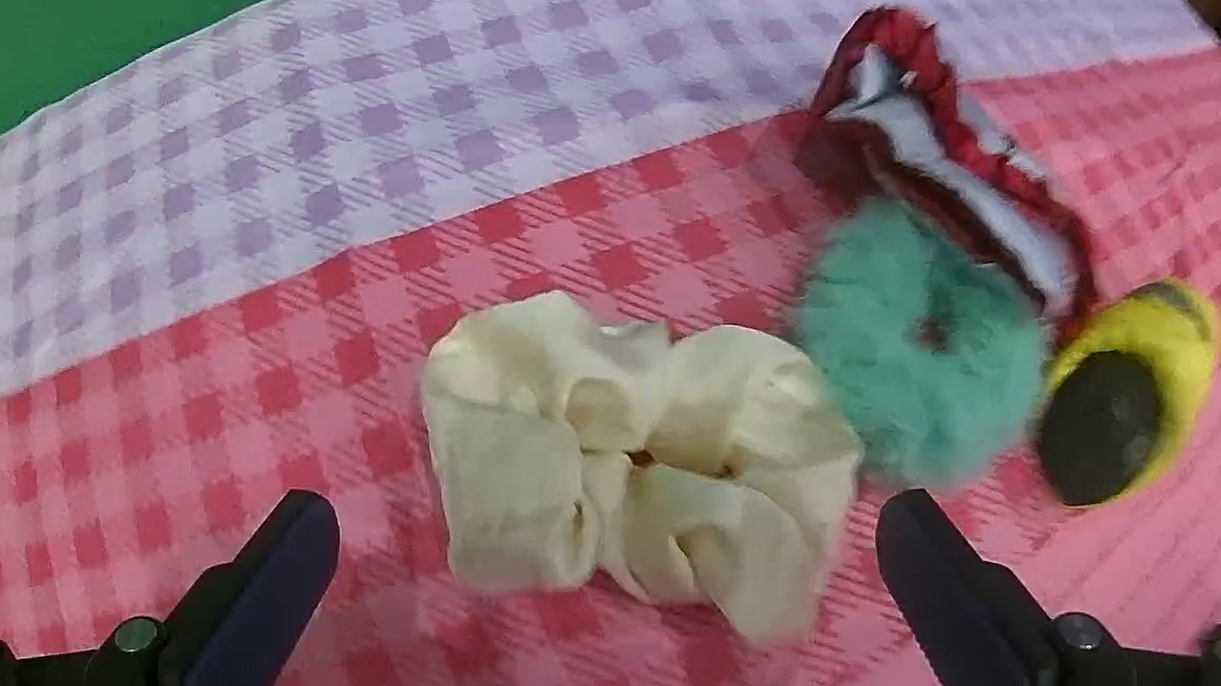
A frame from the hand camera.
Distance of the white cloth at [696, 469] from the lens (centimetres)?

14.0 cm

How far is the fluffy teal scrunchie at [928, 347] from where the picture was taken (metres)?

0.148 m

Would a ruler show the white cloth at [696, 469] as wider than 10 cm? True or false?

false

